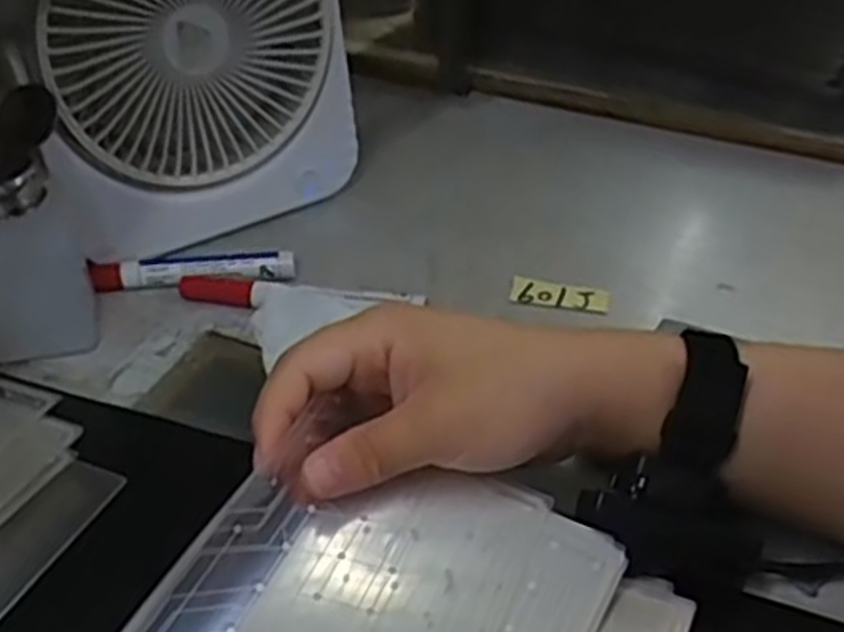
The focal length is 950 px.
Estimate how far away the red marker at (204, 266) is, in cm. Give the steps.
Edge pixels: (89, 278), (295, 264)
Physical span parallel to the image plane ≈ 11.9 cm
Span in pixels = √((295 − 89)² + (278 − 264)²) = 206 px
Depth = focal length × physical span / span in pixels = 950 × 11.9 / 206 = 54.9 cm
